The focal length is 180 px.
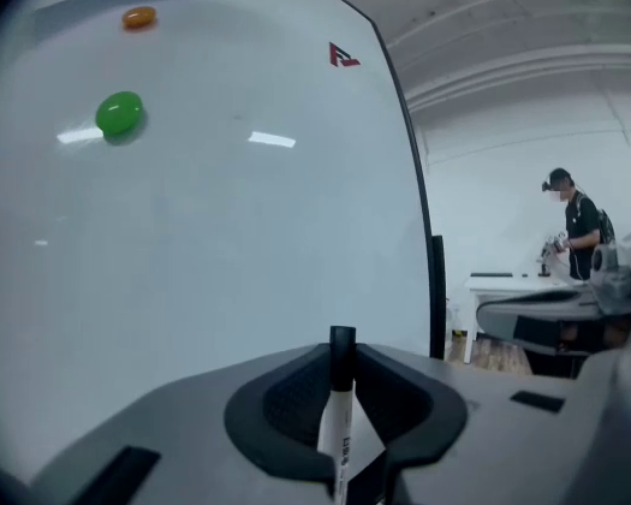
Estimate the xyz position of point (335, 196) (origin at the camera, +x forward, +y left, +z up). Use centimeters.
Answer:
(15.4, -1.7, 4.9)

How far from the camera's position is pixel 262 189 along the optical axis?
0.119 meters

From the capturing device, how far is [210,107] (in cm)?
9.9

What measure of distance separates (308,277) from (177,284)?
0.084 meters

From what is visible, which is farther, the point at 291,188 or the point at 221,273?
the point at 291,188

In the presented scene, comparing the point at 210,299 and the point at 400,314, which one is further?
the point at 400,314

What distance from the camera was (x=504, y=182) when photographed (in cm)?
127.7

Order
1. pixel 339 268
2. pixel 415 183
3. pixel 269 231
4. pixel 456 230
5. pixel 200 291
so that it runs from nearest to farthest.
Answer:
pixel 200 291 → pixel 269 231 → pixel 339 268 → pixel 415 183 → pixel 456 230

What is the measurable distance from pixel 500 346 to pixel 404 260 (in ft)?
7.631

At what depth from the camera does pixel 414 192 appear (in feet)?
0.775

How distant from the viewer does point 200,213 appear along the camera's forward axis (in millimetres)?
98

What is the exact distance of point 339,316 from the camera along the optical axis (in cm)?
14.8

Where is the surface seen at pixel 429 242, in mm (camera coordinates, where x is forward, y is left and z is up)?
(251, -178, 17)

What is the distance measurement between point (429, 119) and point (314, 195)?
291.1 cm

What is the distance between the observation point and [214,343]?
0.097 meters

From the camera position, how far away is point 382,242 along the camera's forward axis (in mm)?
186

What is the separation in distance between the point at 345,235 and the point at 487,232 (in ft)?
7.502
